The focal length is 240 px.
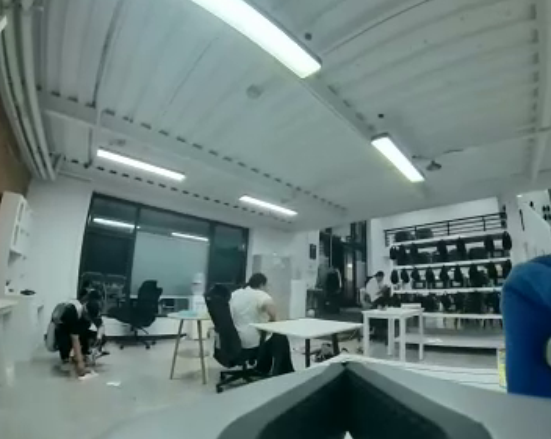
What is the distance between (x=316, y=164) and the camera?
138.77 inches

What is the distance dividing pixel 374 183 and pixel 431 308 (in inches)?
92.53

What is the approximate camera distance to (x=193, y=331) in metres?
4.157

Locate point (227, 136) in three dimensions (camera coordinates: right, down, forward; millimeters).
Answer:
(-634, -1062, 3066)

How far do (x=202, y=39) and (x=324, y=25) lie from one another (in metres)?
0.976

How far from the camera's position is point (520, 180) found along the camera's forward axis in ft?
7.994

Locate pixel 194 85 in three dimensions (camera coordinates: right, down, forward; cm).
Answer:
(-83.9, -132.1, 224.8)

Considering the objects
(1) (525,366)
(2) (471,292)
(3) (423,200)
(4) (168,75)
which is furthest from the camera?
(3) (423,200)

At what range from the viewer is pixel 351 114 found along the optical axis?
7.480 feet

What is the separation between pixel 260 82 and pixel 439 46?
1592 mm

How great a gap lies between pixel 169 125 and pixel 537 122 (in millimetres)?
4248

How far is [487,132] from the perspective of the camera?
6.601 ft

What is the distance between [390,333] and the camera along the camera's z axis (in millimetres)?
3061

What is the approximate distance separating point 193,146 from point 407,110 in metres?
2.730

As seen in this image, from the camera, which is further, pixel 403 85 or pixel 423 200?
pixel 423 200

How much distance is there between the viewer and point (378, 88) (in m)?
1.954

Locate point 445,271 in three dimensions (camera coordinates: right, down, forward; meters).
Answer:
(2.581, 0.779, 2.940)

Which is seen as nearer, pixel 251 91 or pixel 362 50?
pixel 362 50

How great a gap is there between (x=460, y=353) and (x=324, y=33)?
4247mm

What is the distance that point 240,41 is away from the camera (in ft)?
5.743

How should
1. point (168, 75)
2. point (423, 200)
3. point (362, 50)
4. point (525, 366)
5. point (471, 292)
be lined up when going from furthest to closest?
point (423, 200), point (471, 292), point (168, 75), point (362, 50), point (525, 366)

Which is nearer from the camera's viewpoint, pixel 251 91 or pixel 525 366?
pixel 525 366

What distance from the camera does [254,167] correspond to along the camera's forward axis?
12.453ft
